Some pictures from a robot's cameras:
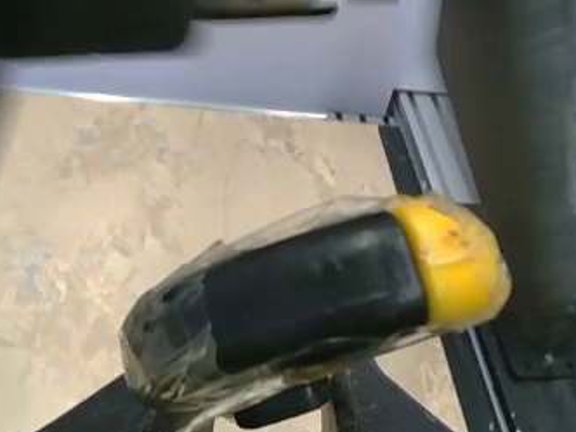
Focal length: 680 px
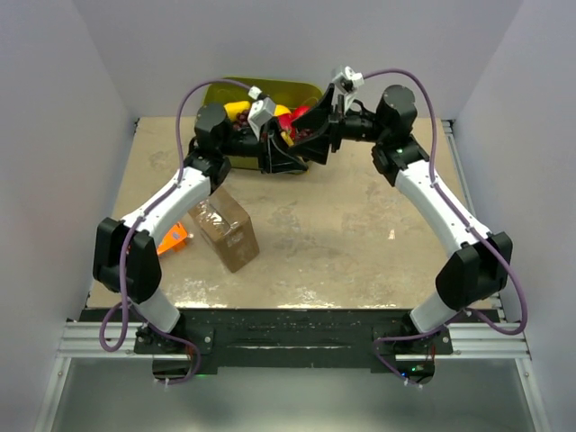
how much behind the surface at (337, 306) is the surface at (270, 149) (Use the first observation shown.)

25.5 inches

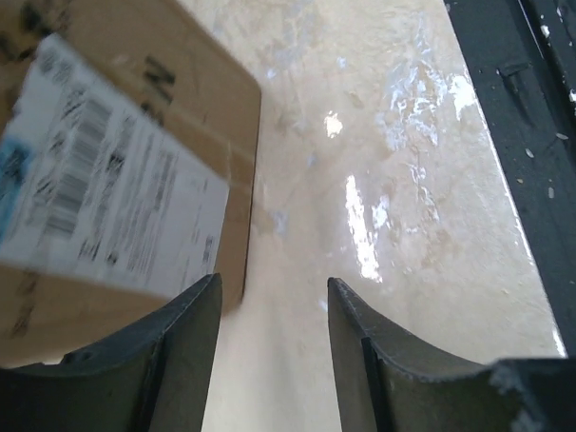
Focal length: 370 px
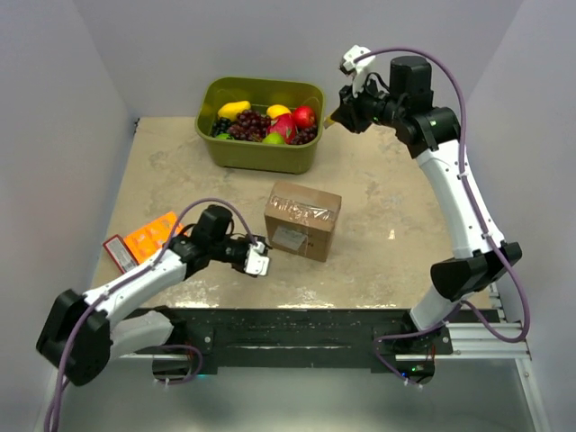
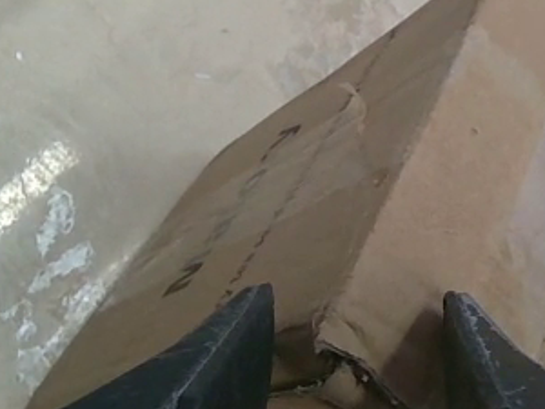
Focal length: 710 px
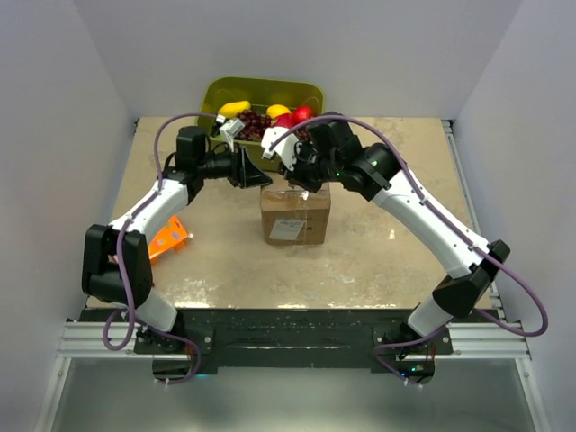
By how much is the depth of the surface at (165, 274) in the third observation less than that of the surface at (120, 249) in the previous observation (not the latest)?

6.8 inches

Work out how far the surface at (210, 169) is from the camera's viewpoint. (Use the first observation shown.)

26.6 inches

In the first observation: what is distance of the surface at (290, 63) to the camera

30.1 inches

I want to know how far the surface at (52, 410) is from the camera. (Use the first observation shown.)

18.7 inches

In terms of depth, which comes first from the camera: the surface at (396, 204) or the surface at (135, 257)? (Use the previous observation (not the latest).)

the surface at (396, 204)

